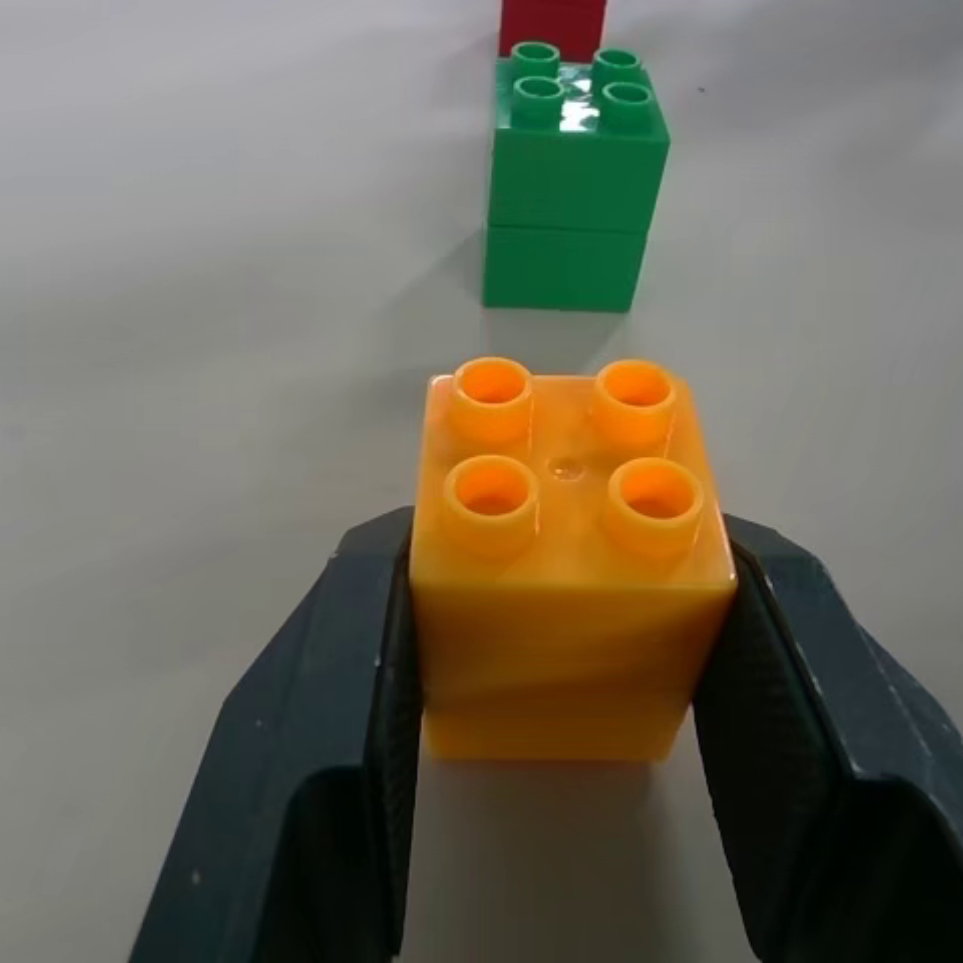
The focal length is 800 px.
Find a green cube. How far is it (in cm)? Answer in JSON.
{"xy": [576, 179], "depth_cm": 14.6}
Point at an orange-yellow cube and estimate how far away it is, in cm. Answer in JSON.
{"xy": [570, 564], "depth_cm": 7.5}
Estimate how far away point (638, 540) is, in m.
0.074
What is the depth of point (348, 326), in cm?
15.9
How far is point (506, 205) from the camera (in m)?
0.149
